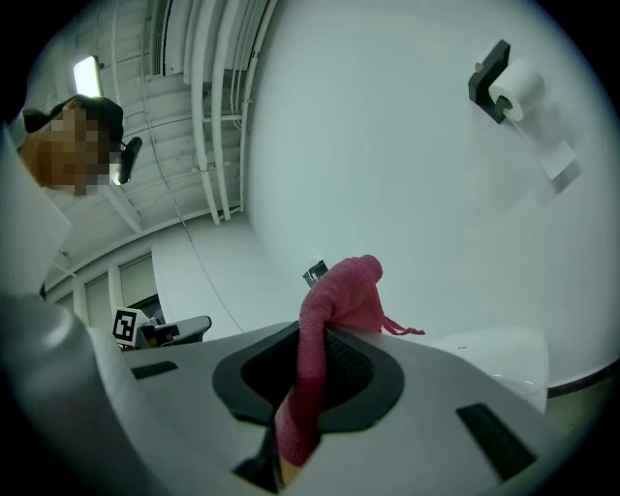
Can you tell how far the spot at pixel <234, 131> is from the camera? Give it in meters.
1.336 metres
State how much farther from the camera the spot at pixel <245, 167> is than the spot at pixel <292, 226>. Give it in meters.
0.422 metres
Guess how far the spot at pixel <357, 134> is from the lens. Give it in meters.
0.448 metres
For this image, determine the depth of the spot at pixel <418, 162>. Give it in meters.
0.339 metres
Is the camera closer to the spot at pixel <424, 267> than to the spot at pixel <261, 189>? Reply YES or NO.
YES
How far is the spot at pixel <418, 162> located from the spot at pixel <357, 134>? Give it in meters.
0.247 metres
